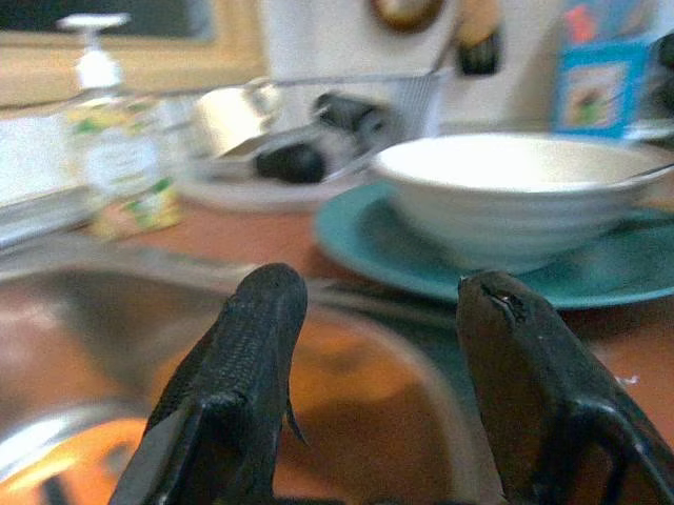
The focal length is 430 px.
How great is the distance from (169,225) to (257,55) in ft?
1.454

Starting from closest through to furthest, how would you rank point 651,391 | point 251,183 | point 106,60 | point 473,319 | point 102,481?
point 473,319, point 651,391, point 102,481, point 106,60, point 251,183

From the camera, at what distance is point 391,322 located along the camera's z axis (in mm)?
227

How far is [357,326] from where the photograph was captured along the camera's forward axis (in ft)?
0.764

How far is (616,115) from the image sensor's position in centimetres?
57.4

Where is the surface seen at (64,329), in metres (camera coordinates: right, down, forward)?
(-0.219, 0.061, 0.339)

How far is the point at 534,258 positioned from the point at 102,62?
15.00 inches

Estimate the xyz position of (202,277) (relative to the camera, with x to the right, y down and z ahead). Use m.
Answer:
(-0.096, 0.017, 0.304)

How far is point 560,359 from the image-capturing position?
65mm

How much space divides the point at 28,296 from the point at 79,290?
36 mm

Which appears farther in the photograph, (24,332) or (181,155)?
(181,155)

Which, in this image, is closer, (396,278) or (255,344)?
(255,344)

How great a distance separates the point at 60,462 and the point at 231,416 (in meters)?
0.365

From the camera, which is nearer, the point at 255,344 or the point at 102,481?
the point at 255,344

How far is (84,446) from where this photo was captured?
34.0 centimetres

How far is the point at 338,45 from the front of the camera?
837 millimetres

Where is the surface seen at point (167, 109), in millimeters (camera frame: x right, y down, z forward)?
(-220, -186, 548)

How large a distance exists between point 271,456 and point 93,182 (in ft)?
1.247

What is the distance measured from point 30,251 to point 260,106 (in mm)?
294

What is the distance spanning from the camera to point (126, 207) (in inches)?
15.40

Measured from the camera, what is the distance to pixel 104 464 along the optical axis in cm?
32.4

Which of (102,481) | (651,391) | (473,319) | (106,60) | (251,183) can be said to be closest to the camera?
(473,319)

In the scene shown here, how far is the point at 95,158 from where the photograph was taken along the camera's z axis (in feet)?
1.209
